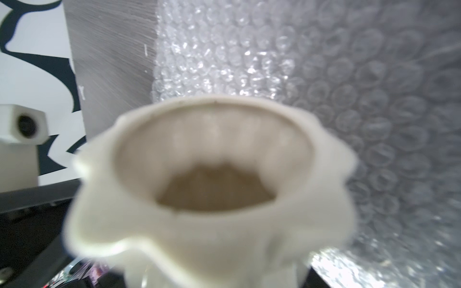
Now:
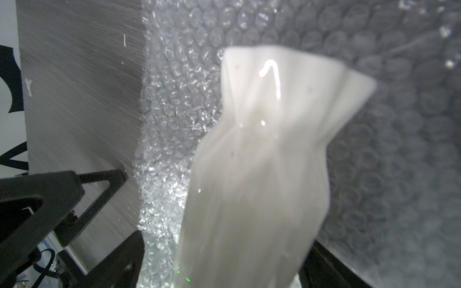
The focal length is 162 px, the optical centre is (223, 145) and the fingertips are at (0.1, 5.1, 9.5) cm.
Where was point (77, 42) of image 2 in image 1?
[110, 53]
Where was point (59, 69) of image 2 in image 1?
[100, 77]
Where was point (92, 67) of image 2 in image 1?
[123, 75]
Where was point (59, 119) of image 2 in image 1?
[104, 119]
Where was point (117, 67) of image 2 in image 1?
[142, 75]
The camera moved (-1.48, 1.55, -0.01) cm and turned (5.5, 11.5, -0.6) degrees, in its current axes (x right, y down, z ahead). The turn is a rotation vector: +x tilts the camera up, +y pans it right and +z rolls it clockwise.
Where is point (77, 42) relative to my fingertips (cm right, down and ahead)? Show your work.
Same point in image 1: (110, 53)
Lens distortion: small
Without the rotation = (110, 53) rotated by (-5.5, -11.5, 0.6) degrees = (63, 57)
Parallax in y = 57 - 42 = 15 px
Pixels from centre = 57 - 145 = -88 px
Depth = (focal length * move down - pixels from centre * move ahead) / parallax = (162 * 1.55 - (-88) * (-0.01)) / 15 = (251.1 - 0.88) / 15 = 250.22 / 15 = 16.7 cm
Right of the camera ≈ -15.2 cm
Down from the camera ≈ -9.9 cm
From the fingertips = (right, down, depth) - fingertips = (-15.2, -9.9, 16.7) - (0.1, 5.1, 9.5) = (-15.3, -15.0, 7.2) cm
Between the fingers? no
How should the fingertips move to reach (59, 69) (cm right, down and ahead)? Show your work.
Same point in image 1: (100, 77)
Lens distortion: small
Without the rotation = (100, 77) rotated by (-5.5, -11.5, 0.6) degrees = (46, 82)
Parallax in x = 46 - 59 = -13 px
Pixels from centre = 46 - 223 = -177 px
Depth = (focal length * move right - pixels from centre * move ahead) / parallax = (162 * (-1.48) - (-177) * (-0.01)) / (-13) = (-239.76 - 1.77) / (-13) = -241.53 / (-13) = 18.6 cm
Right of the camera ≈ -19.0 cm
Down from the camera ≈ -8.2 cm
From the fingertips = (right, down, depth) - fingertips = (-19.0, -8.2, 18.6) - (0.1, 5.1, 9.5) = (-19.1, -13.3, 9.1) cm
Between the fingers? no
